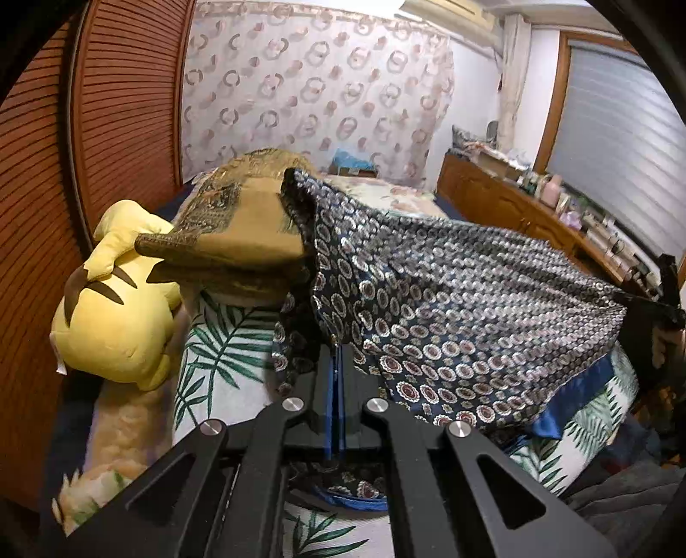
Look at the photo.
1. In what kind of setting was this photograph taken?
The photograph was taken in a bedroom.
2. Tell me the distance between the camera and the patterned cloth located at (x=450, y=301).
26.2 cm
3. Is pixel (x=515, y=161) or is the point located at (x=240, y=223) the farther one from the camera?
Pixel (x=515, y=161)
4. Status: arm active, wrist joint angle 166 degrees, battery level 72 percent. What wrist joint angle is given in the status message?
The reported wrist joint angle is 166 degrees.
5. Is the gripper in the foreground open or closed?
Closed or nearly closed
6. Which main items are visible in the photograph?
Yellow plush toy, patterned cloths, bed, curtain, window blind, wooden cabinet
